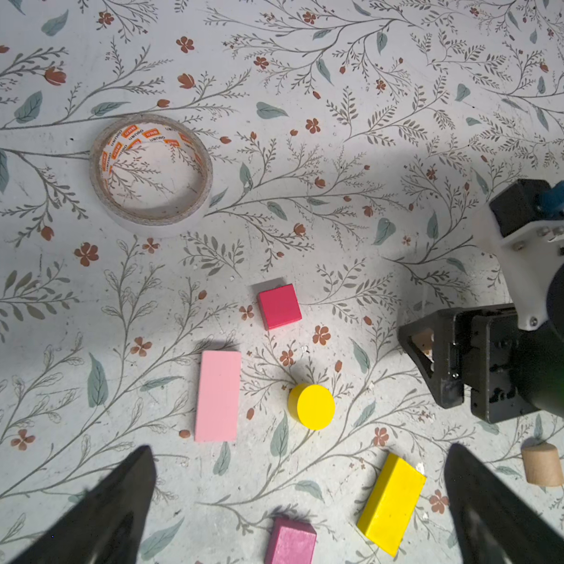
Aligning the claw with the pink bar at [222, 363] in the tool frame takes 56mm to the left and 71mm down.
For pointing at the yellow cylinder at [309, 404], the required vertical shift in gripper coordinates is down.
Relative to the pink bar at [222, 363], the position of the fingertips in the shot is lower.
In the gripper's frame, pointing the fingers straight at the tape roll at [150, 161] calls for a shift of 126mm to the left and 52mm up.
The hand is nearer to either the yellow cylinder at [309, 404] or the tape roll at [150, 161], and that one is the yellow cylinder.
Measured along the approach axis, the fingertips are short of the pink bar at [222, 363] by 128mm.
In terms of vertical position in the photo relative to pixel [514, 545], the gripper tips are further up.
